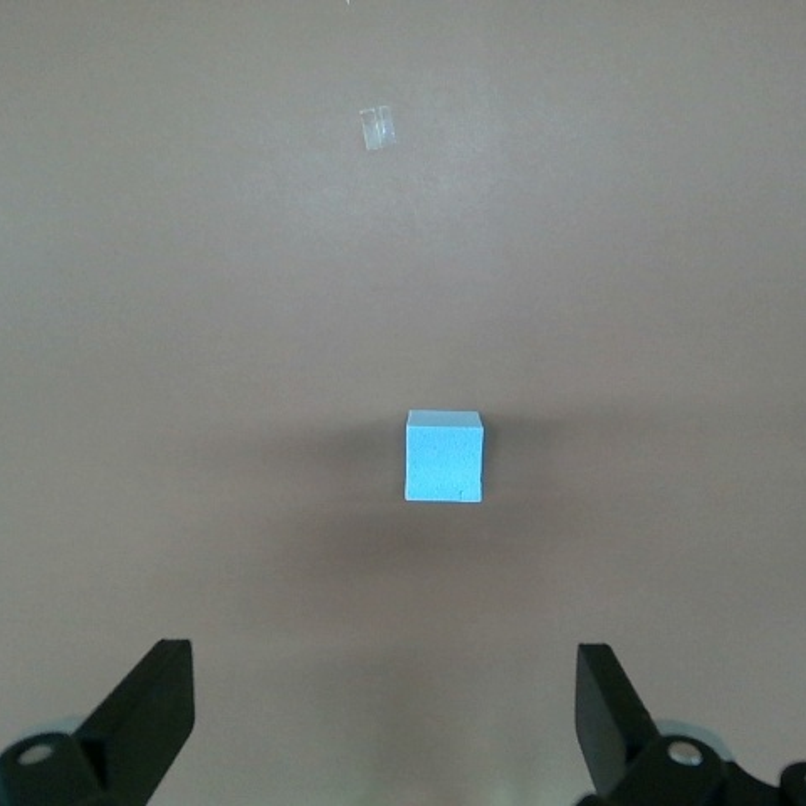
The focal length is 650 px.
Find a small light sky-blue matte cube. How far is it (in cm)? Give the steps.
Pixel: (444, 440)
Opposite edges: (408, 455), (481, 457)
Apparent size = sqrt((481 - 408)^2 + (457 - 455)^2) = 73 px
Real size ≈ 5.8 cm
Distance = focal length * real size / apparent size = 650 * 5.8 / 73 = 51.6 cm
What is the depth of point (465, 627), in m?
0.61
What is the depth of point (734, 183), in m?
0.52
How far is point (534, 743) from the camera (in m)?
0.63
